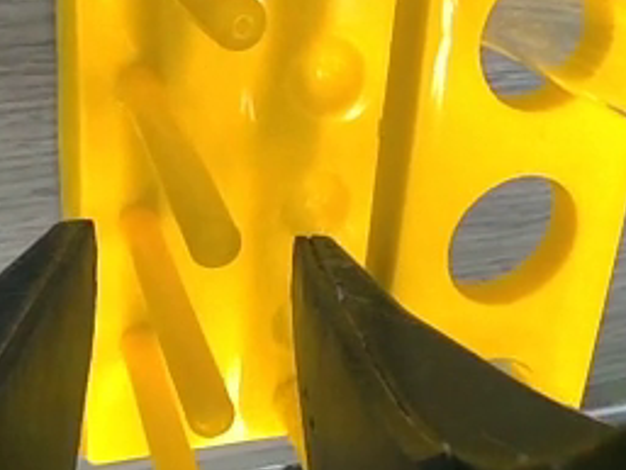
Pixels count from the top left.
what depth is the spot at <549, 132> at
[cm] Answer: 13.7
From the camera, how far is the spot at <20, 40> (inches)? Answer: 7.7
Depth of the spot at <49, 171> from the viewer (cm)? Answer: 21.1
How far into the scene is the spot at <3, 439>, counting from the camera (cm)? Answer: 8.7
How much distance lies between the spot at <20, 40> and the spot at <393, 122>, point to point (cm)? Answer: 10.0
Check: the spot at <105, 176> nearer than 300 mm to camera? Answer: yep
